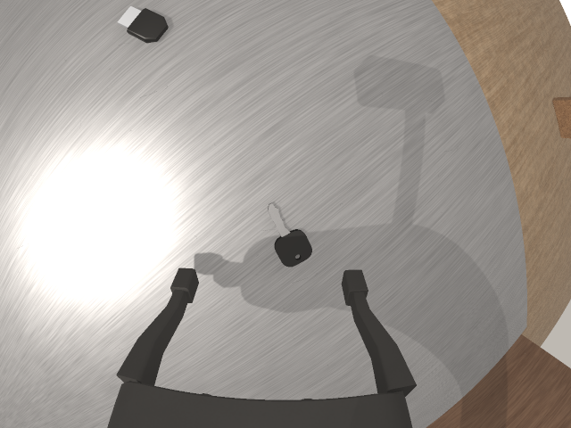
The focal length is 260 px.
* **farther item, the plug near column 144, row 24 vs the spot at pixel column 320, row 24:** The spot at pixel column 320, row 24.
* **deeper object, the spot at pixel column 460, row 62 vs the spot at pixel column 57, row 115:** The spot at pixel column 460, row 62.
* **the spot at pixel column 370, row 71 distance to camera:** 6 in.
